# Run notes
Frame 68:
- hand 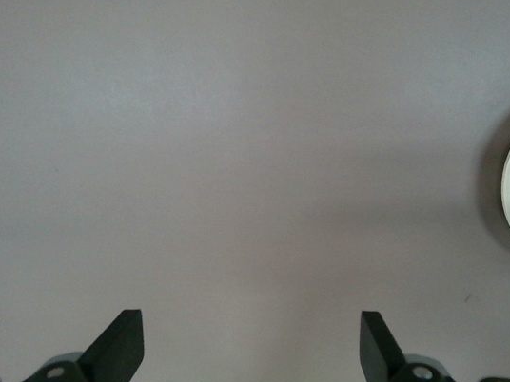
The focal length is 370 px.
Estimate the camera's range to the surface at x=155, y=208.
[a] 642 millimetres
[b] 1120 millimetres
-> a
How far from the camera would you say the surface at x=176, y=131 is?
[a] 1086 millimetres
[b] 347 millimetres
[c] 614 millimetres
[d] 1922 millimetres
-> c
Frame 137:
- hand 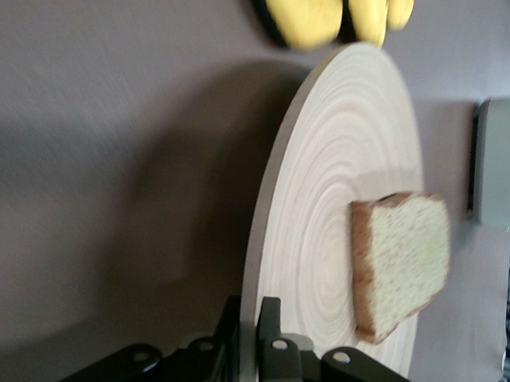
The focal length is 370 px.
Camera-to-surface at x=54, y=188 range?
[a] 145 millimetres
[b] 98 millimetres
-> a
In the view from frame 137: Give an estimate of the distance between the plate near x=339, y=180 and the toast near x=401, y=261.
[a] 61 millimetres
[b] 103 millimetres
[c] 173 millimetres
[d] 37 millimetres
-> b
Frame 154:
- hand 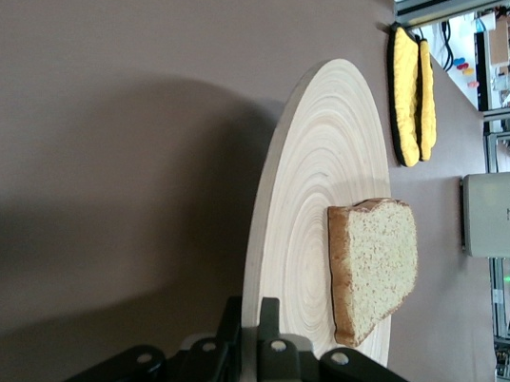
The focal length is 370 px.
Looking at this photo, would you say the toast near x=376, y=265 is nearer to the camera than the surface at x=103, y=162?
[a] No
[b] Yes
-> a
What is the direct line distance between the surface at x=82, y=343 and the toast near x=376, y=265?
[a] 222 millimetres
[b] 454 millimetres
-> a
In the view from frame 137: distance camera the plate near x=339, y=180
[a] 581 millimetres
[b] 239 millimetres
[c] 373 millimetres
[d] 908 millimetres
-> b
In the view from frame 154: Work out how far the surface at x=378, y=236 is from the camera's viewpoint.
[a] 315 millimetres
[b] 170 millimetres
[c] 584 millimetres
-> a
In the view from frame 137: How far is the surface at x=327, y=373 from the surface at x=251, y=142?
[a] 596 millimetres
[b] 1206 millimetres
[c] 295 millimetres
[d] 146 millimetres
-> d
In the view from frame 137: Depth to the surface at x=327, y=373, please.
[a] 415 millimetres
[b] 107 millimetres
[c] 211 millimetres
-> b
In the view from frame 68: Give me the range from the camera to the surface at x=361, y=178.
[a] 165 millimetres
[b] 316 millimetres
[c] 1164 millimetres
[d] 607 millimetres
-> d
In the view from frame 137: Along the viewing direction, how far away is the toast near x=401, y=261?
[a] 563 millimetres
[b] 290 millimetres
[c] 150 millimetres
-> b
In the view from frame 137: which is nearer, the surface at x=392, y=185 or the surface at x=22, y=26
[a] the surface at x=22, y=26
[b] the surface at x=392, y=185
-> a
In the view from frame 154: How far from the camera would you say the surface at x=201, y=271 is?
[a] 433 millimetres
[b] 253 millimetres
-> b
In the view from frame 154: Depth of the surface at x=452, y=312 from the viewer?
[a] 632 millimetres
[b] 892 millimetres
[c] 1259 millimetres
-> b
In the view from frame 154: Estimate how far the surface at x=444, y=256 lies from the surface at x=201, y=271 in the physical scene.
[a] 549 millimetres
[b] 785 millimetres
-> b
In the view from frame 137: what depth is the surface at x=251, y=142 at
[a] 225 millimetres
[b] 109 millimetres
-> a
